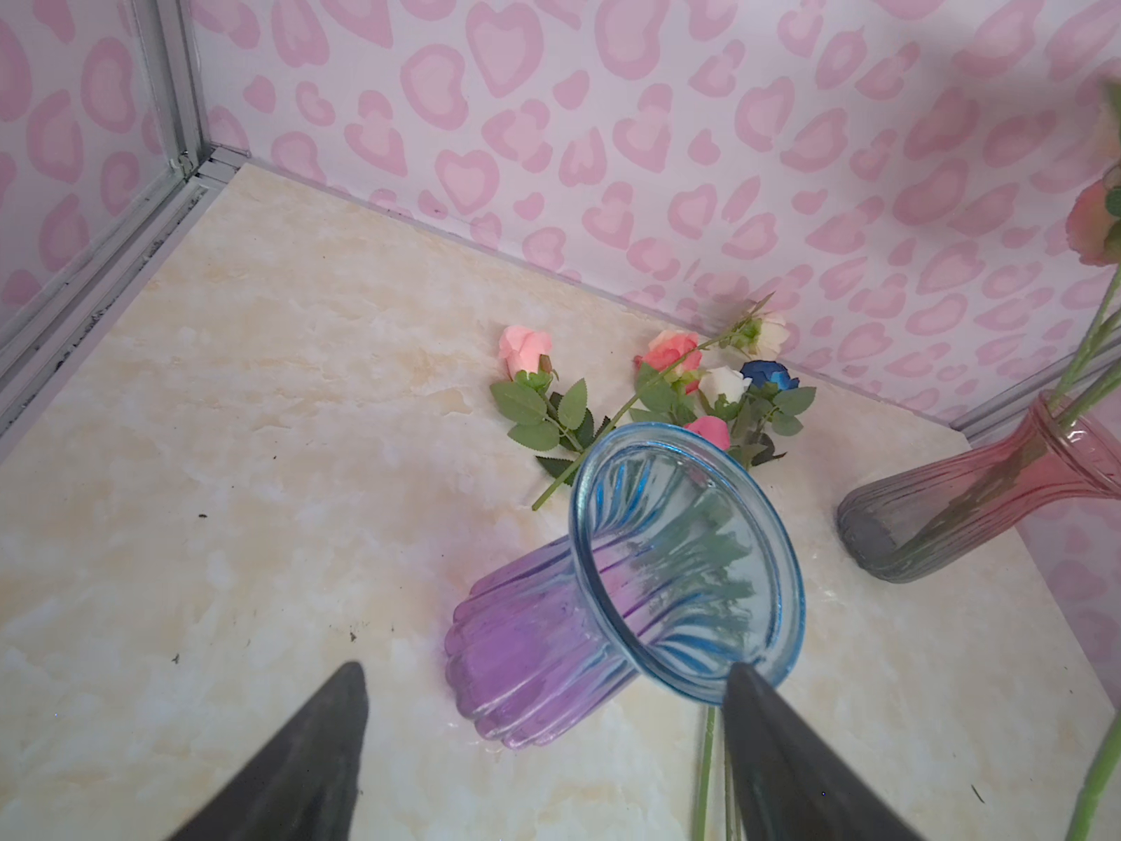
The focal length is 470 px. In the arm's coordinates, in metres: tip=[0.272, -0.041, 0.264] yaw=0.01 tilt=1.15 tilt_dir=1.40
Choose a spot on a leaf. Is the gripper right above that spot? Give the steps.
Leaf: pixel (575, 401)
Where the gripper would land: (382, 767)
Offset right in the image ≈ 0.126 m
Offset up in the image ≈ 0.271 m
Image right, in the arm's axes = (cos(yaw), sin(yaw)) = (cos(0.01), sin(0.01)) = (1.000, 0.010)
Image up, in the arm's axes = (-sin(yaw), cos(yaw)) = (-0.010, 1.000)
Move = offset right * image right + offset up * image up = 0.126 * (1.000, 0.010) + 0.271 * (-0.010, 1.000) = (0.123, 0.272) m
Target = tip + move = (0.272, -0.041) + (0.123, 0.272) = (0.395, 0.231) m
Distance to move = sqrt(0.123^2 + 0.272^2) = 0.299 m
Lined up (within 0.02 m)? 0.299 >= 0.02, so no
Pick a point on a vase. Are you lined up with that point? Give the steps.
Vase: pixel (664, 593)
Where the gripper would land: (382, 767)
Offset right in the image ≈ 0.092 m
Offset up in the image ≈ 0.052 m
Image right, in the arm's axes = (cos(yaw), sin(yaw)) = (cos(0.01), sin(0.01)) = (1.000, 0.010)
Image up, in the arm's axes = (-sin(yaw), cos(yaw)) = (-0.010, 1.000)
Move = offset right * image right + offset up * image up = 0.092 * (1.000, 0.010) + 0.052 * (-0.010, 1.000) = (0.091, 0.053) m
Target = tip + move = (0.272, -0.041) + (0.091, 0.053) = (0.363, 0.012) m
Distance to move = sqrt(0.091^2 + 0.053^2) = 0.105 m
Lined up (within 0.02 m)? 0.105 >= 0.02, so no
